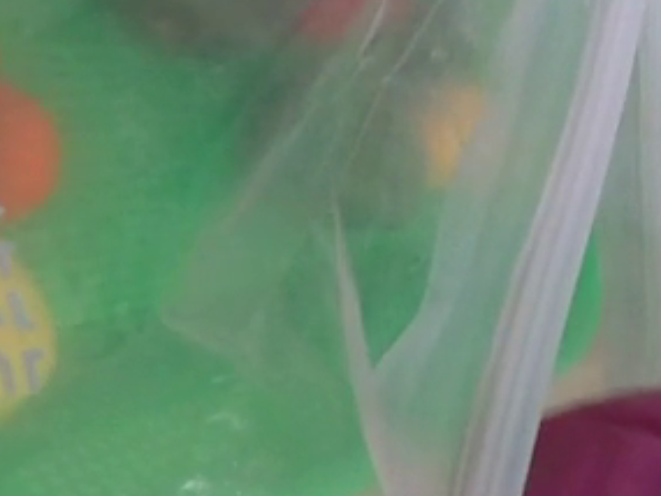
Prompt: From where this photo was taken, how far away is pixel [230, 98]?
Response: 0.348 meters.

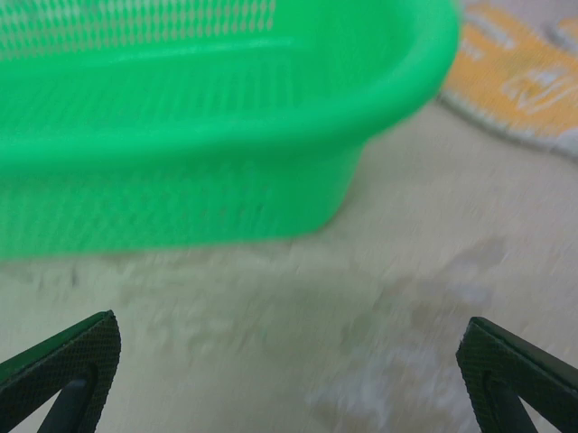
Prompt: From where this photo was taken, how far away is pixel [15, 177]?
Response: 0.098 meters.

